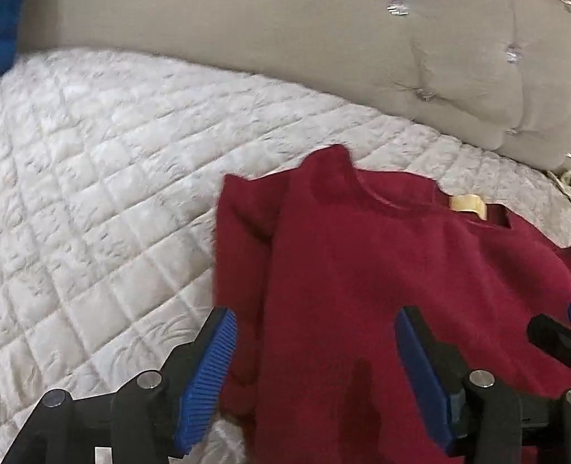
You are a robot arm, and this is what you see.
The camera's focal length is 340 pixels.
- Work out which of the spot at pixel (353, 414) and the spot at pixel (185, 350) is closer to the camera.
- The spot at pixel (185, 350).
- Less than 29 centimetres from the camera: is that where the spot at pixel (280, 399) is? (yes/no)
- Yes.
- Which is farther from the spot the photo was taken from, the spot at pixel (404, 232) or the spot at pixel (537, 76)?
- The spot at pixel (537, 76).
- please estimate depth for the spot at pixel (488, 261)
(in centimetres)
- 22.3 centimetres.
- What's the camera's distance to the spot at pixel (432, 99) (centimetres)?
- 37.5 centimetres.
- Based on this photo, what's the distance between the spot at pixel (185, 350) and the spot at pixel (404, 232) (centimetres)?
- 15.7 centimetres.
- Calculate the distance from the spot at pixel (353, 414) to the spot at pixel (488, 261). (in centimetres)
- 17.0 centimetres.
